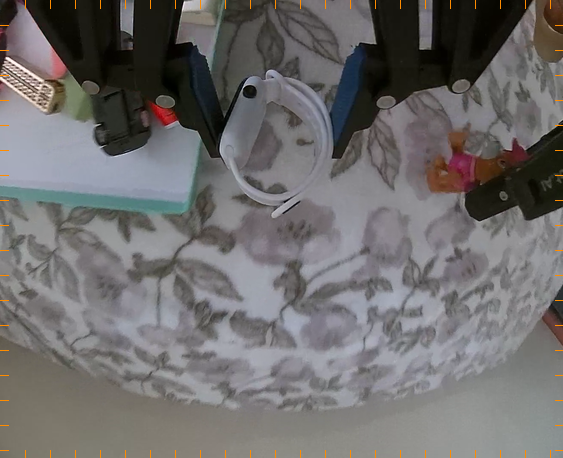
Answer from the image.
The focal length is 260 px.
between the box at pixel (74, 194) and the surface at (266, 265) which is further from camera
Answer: surface at (266, 265)
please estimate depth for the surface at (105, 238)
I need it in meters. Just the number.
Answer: 0.175
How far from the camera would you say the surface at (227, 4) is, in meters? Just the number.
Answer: 0.117
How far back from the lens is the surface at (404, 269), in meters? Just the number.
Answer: 0.229
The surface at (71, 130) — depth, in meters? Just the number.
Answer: 0.132
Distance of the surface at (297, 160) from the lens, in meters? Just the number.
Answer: 0.171
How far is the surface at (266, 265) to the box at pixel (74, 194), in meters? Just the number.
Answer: 0.154
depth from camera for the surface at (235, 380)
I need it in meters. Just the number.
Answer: 0.274
